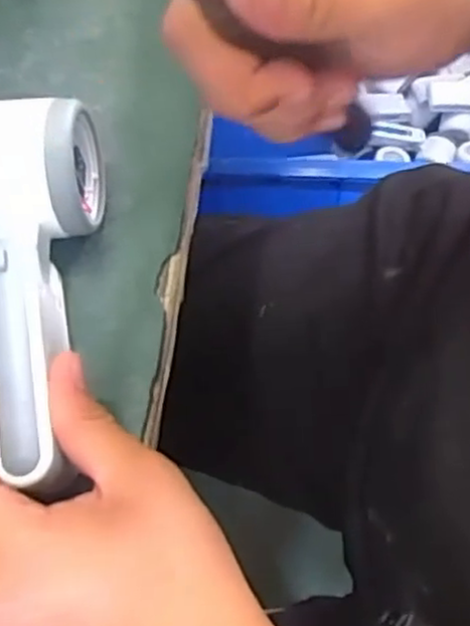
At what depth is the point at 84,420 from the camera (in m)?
0.276

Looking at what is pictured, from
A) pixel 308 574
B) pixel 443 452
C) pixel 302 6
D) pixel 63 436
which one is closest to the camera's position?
pixel 302 6

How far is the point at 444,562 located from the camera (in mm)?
306

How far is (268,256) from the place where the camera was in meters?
0.483

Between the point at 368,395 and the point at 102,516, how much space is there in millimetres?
240

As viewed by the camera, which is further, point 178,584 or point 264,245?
point 264,245

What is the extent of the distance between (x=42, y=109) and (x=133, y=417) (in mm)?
139

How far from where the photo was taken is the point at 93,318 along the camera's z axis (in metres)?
0.337

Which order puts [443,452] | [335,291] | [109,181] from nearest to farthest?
1. [443,452]
2. [109,181]
3. [335,291]

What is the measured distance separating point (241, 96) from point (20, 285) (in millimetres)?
120

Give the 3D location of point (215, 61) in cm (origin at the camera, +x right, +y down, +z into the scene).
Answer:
(-0.6, -8.2, 24.2)

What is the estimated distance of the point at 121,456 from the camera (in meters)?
0.267

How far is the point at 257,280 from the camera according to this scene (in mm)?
472

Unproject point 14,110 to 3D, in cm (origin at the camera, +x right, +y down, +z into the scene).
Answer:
(-9.5, -8.7, 32.5)

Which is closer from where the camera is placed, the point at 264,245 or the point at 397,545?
the point at 397,545

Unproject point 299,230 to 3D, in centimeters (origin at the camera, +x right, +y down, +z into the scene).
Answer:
(4.4, -5.6, 49.6)

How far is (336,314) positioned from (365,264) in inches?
1.55

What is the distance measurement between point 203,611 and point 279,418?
0.813 ft

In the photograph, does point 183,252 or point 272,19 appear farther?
point 183,252

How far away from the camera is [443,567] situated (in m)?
0.306

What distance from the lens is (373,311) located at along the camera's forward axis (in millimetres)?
451

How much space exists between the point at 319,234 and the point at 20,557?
1.073ft

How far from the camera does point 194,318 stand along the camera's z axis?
46.3cm
